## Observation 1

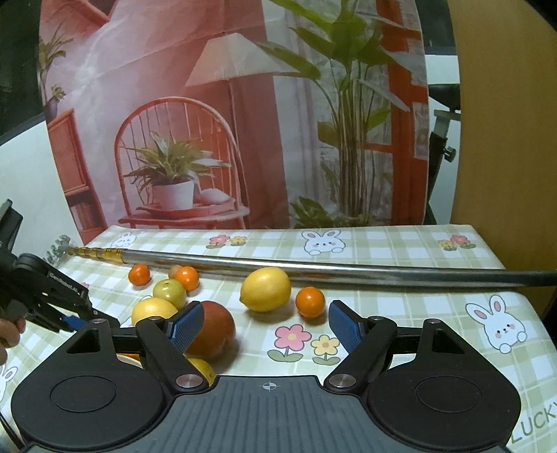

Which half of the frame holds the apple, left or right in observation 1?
left

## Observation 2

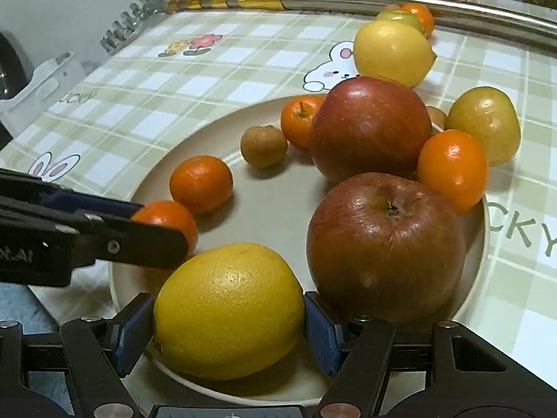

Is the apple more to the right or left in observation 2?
right

